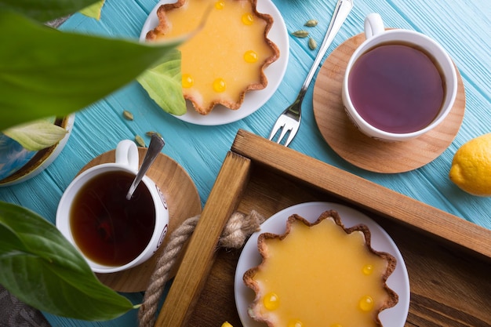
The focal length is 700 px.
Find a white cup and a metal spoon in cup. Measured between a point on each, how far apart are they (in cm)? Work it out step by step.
White cup: pixel (147, 183), depth ~ 56.5 cm
Metal spoon in cup: pixel (147, 161), depth ~ 56.8 cm
Gap across the image ~ 1.8 cm
Depth gap = 56.8 - 56.5 = 0.3 cm
Straight-line distance = sqrt(gap across the image**2 + depth gap**2) = sqrt(1.8**2 + 0.3**2) = 1.8 cm
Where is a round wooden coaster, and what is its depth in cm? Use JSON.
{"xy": [364, 143], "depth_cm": 59.8}
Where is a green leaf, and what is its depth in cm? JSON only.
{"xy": [165, 84], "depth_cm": 48.3}
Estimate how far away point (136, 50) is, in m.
0.335
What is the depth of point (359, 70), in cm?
59.4
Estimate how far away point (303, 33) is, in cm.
62.5
